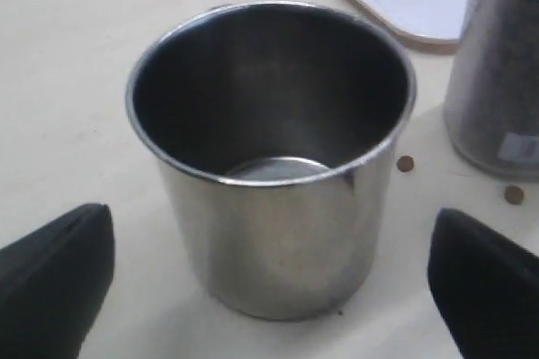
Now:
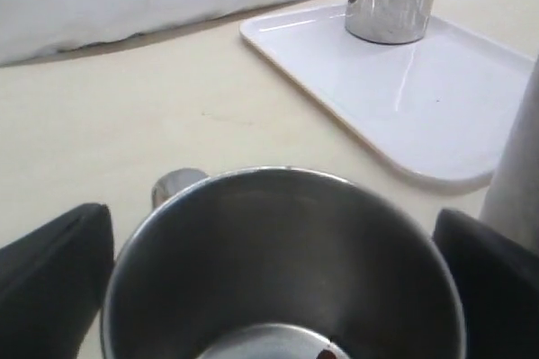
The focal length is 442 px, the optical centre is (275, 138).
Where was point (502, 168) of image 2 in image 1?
[474, 3]
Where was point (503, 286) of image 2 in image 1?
on the gripper
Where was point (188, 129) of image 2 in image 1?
[207, 8]
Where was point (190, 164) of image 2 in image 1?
hidden
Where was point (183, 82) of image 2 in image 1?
out of view
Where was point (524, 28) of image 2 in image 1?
out of view
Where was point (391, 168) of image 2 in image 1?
[395, 36]
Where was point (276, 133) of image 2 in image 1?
hidden
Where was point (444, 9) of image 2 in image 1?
out of view
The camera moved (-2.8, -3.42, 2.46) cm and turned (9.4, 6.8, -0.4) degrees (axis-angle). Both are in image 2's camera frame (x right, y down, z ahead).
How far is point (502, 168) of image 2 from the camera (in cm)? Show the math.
Match in image 1: (474, 3)
Lens distortion: small
Without the rotation = (474, 3) rotated by (-9.4, -6.8, 0.4) degrees = (409, 84)
Shift in x = 409 - 502 = -93 px
Pixels from centre = 409 - 275 = 134 px
Depth = (focal length * move right - pixels from centre * move ahead) / shift = (442 * (-2.8) - 134 * 2.46) / (-93) = (-1237.6 - 329.64) / (-93) = -1567.24 / (-93) = 16.9 cm
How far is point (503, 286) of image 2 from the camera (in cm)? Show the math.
Match in image 1: it moves with the camera, so can't triangulate
Estimated depth ≈ 7.9 cm
